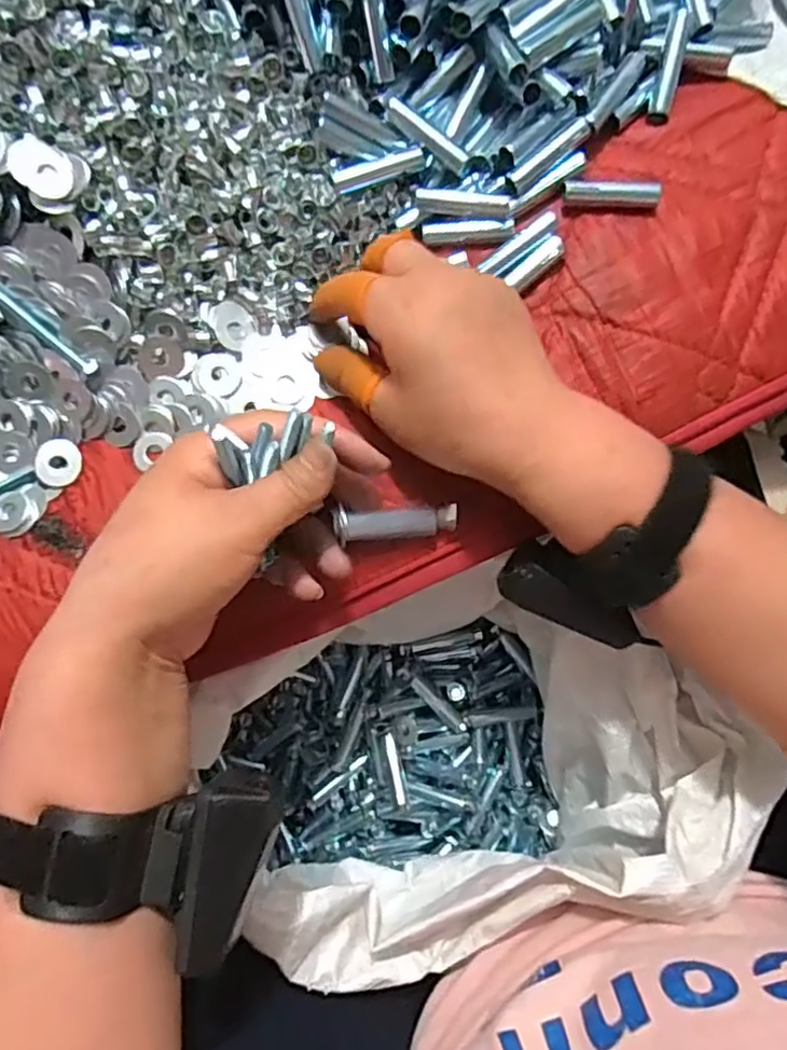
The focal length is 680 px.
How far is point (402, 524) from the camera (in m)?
0.326
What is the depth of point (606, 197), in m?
0.345
